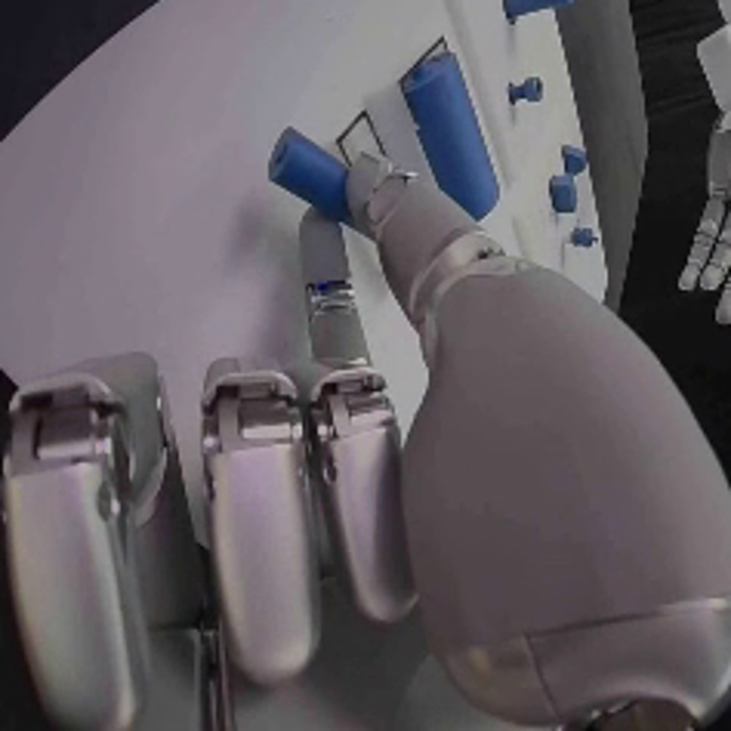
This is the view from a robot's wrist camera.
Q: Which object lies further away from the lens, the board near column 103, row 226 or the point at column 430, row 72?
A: The point at column 430, row 72 is farther.
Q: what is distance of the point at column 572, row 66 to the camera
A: The camera is 31.3 cm from the point at column 572, row 66.
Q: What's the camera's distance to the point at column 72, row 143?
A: 9.9 cm.
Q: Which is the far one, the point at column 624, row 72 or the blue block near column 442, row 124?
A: That's the point at column 624, row 72.
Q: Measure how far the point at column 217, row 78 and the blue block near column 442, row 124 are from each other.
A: 9.0 cm or so.
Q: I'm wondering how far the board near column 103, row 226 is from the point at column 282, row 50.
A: 8.1 cm or so.
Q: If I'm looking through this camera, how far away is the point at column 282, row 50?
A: About 13.7 cm.
